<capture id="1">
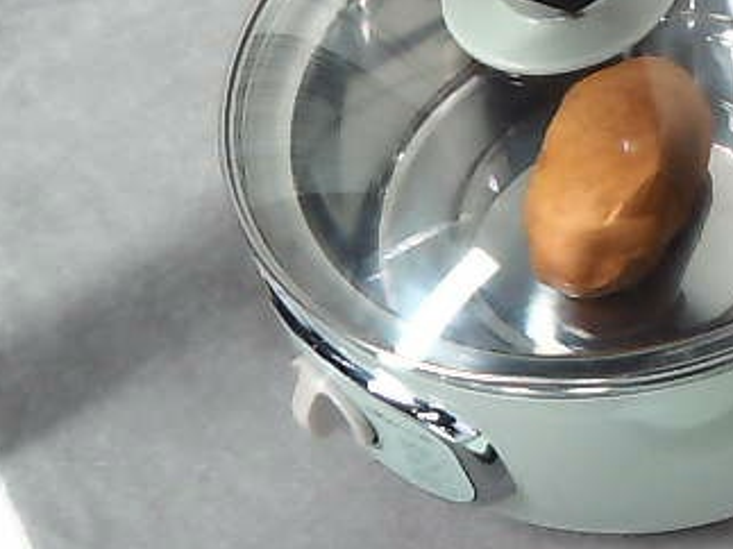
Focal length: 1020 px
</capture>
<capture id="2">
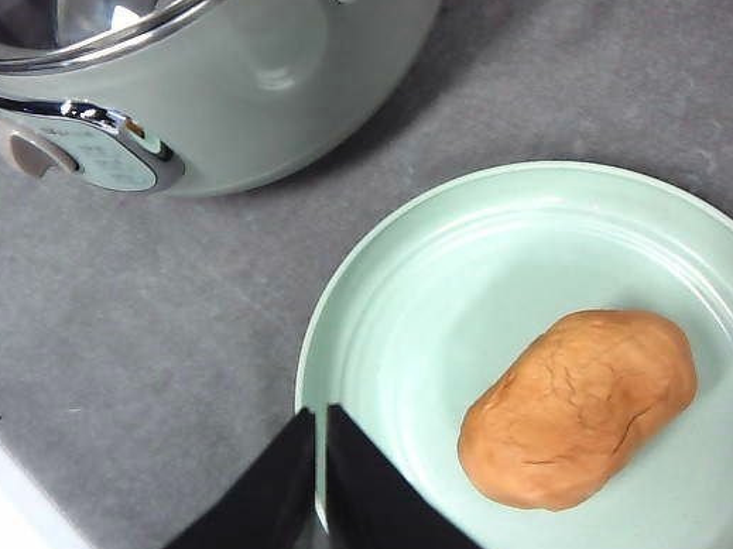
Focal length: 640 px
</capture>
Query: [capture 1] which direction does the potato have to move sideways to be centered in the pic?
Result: Left
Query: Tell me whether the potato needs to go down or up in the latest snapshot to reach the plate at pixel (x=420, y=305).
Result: Up
